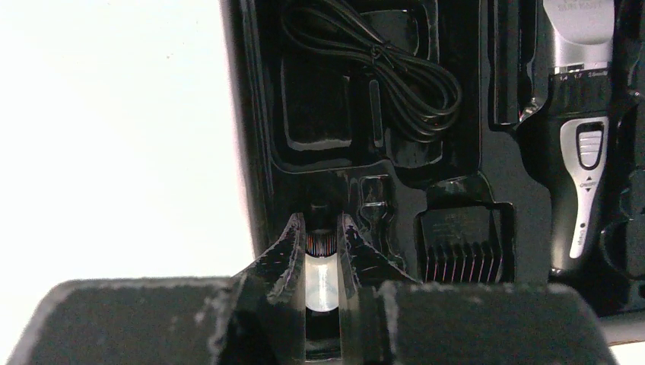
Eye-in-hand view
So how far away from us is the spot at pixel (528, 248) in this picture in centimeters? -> 16.5 centimeters
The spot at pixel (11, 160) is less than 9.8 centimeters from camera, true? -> no
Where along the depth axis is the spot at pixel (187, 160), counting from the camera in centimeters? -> 19.7 centimeters
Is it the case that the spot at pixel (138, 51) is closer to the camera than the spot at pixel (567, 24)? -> no
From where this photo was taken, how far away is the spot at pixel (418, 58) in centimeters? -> 16.2 centimeters
